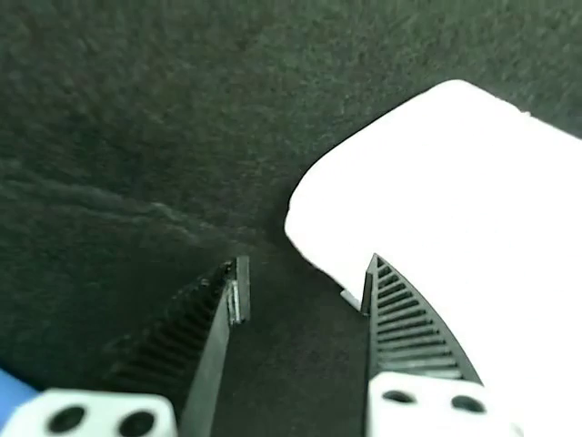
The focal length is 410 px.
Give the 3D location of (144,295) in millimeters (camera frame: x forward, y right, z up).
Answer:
(157, -52, -32)

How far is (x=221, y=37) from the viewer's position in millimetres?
122

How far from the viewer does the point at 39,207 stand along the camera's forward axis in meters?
0.142

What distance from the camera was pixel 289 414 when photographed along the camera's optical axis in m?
0.188

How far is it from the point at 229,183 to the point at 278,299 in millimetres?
52

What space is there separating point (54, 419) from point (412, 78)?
0.422 feet

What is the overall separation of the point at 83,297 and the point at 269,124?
9.6 centimetres

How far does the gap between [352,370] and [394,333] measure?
0.093m

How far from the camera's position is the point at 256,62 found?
0.124 metres

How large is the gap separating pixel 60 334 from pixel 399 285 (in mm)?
131

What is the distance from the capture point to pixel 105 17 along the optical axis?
121 mm

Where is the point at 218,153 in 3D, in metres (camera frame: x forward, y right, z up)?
(0.136, -0.020, 0.019)

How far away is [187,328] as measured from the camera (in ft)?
0.326

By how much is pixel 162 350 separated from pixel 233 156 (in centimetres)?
6.7

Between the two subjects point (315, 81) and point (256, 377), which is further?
point (256, 377)

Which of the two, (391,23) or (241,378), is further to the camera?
(241,378)

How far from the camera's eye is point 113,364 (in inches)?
3.37

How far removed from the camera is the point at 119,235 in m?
0.147

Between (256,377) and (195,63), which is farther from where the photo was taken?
(256,377)

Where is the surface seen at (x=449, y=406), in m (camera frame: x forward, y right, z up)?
(0.074, 0.030, -0.034)

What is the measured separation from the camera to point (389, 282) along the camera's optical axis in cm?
11.7
